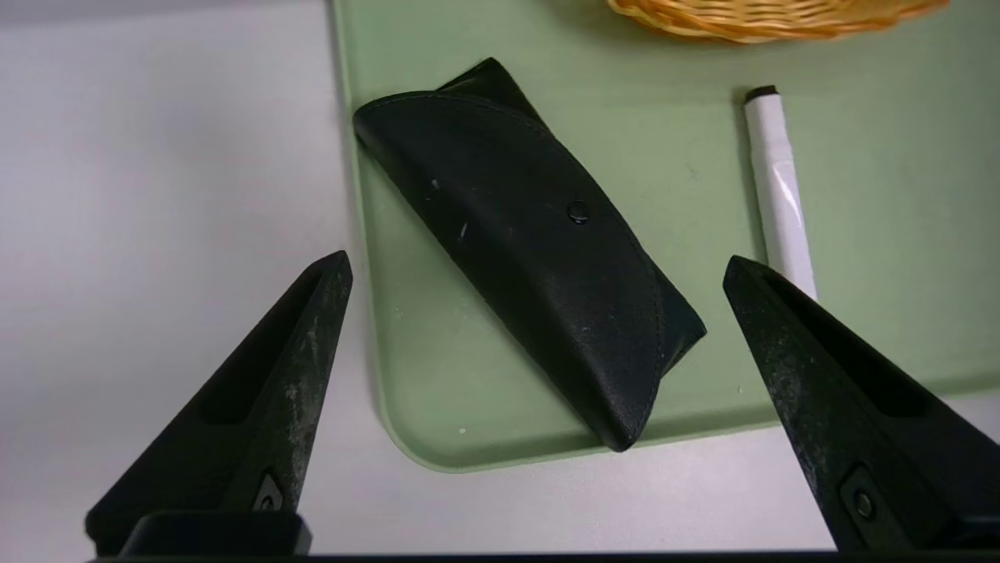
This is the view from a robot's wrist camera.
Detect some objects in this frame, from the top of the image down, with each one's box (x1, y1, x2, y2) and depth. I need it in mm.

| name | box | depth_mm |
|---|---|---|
| green tray | [334, 0, 1000, 472] | 252 |
| black leather glasses case | [354, 59, 705, 451] | 200 |
| white marker pen | [745, 85, 817, 299] | 232 |

